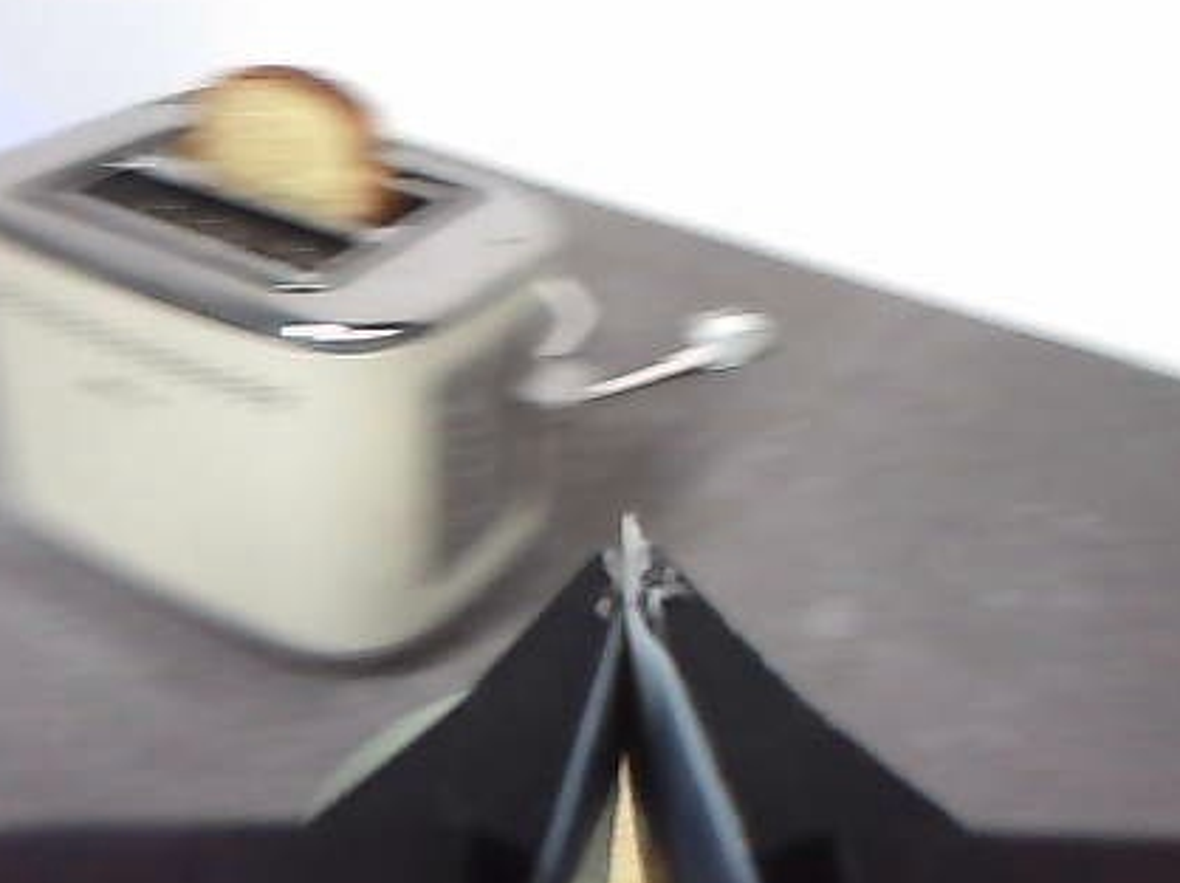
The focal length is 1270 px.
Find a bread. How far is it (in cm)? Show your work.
Position in the image: (278, 131)
Opposite edges: (200, 107), (389, 173)
Size in the image = sqrt((389 - 200)**2 + (173 - 107)**2) = 200 px
Physical size ~ 8.6 cm
Depth = focal length * physical size / size in the image = 1270 * 8.6 / 200 = 54.6 cm
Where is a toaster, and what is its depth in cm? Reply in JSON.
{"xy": [278, 413], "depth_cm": 48.7}
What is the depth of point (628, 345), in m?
0.811
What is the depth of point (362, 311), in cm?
46.8
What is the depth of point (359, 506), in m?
0.501
